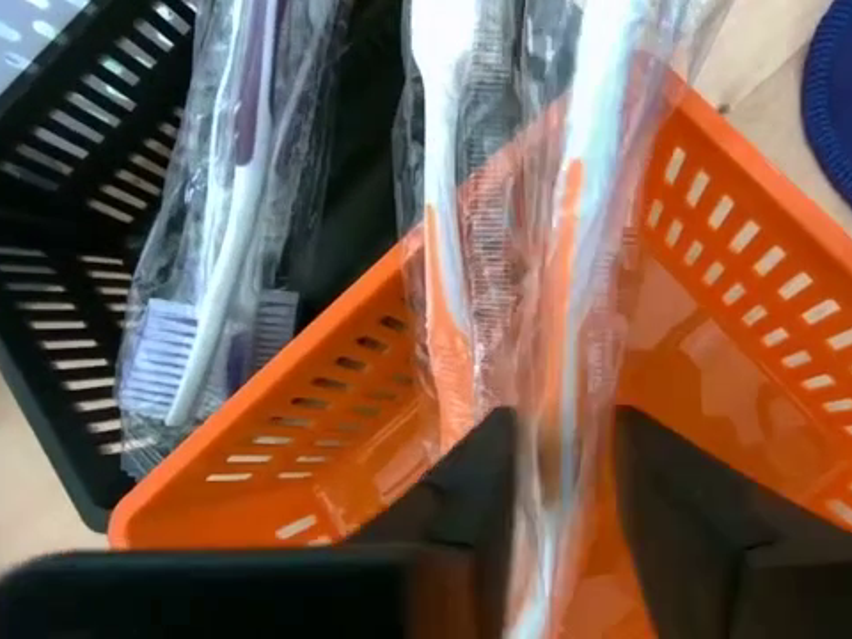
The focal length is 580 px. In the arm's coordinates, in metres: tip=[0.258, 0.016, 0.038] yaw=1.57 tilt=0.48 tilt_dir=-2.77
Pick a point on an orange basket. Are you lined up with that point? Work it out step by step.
Orange basket: at (769, 338)
Where the gripper would land: (560, 425)
Gap right in the image ≈ 0.047 m
Gap up in the image ≈ 0.019 m
Image right, in the arm's axes = (cos(yaw), sin(yaw)) = (cos(1.57), sin(1.57)) = (0.001, 1.000)
Image up, in the arm's axes = (-sin(yaw), cos(yaw)) = (-1.000, 0.001)
Move = gap right × image right + gap up × image up = 0.047 × (0.001, 1.000) + 0.019 × (-1.000, 0.001) = (-0.019, 0.047) m
New position = tip + move = (0.258, 0.016) + (-0.019, 0.047) = (0.239, 0.063) m
Distance to move = √((-0.019)² + 0.047²) = 0.051 m
Lined up (within 0.02 m)? 0.051 ≥ 0.02, so no
